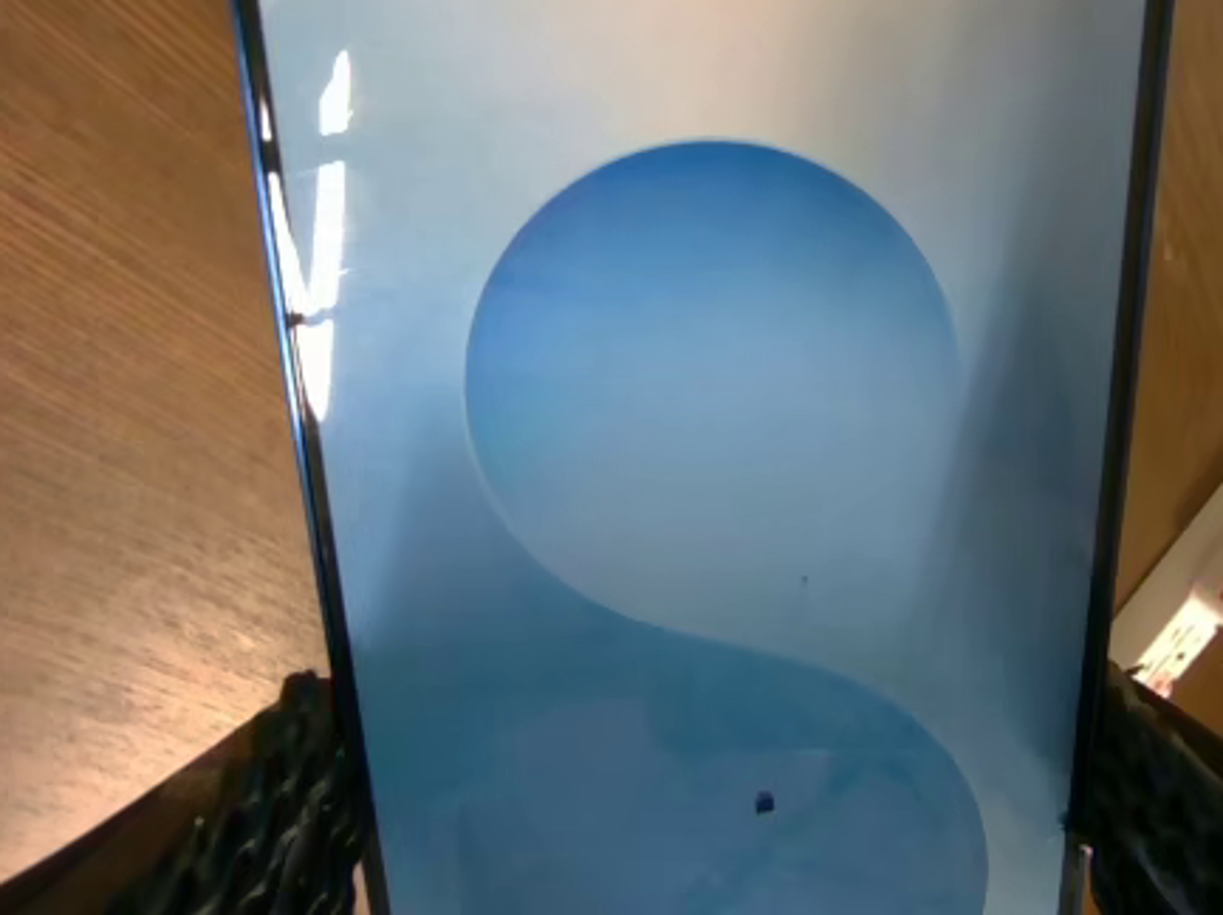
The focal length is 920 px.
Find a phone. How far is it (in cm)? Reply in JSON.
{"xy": [710, 153], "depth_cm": 7.9}
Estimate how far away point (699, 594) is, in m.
0.090
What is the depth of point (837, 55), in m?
0.078
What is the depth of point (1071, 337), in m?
0.085
